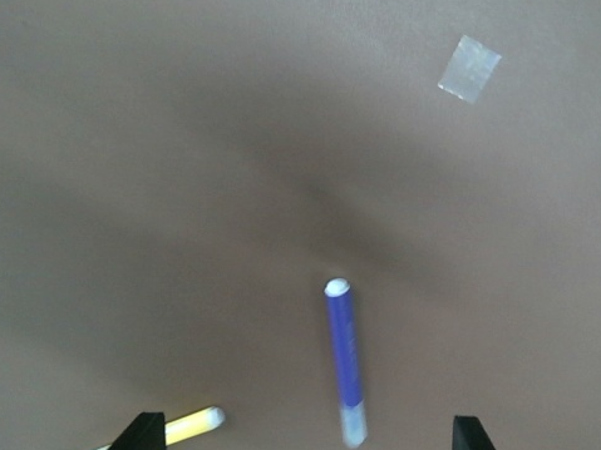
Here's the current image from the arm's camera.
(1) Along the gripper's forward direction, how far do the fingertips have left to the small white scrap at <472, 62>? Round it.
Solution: 12 cm.
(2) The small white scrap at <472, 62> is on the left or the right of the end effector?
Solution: Right.
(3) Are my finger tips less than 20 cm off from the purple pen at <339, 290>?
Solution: Yes.
